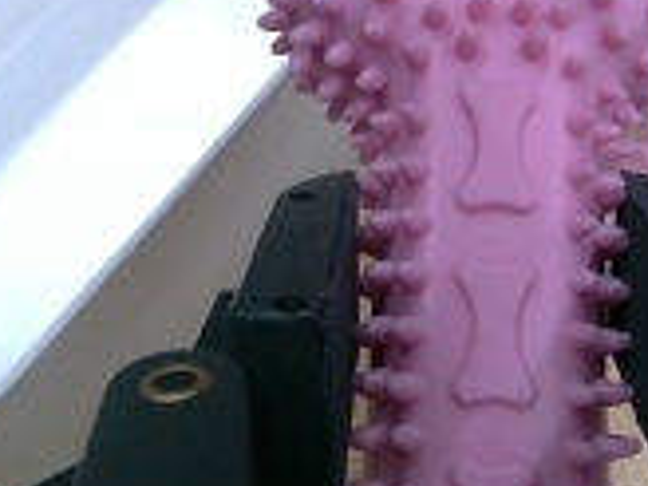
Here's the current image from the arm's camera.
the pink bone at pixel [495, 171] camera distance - 82mm
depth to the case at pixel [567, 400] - No case in view
